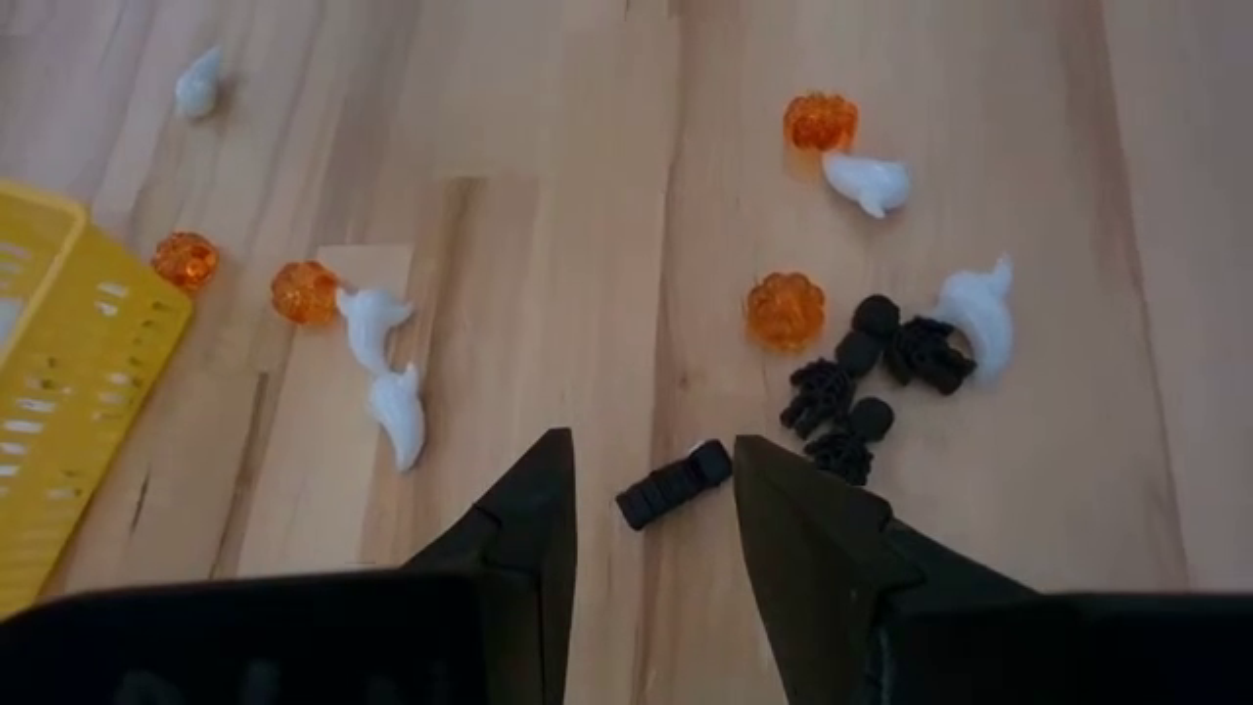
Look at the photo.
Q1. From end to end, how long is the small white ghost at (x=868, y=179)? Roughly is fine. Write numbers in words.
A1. one inch

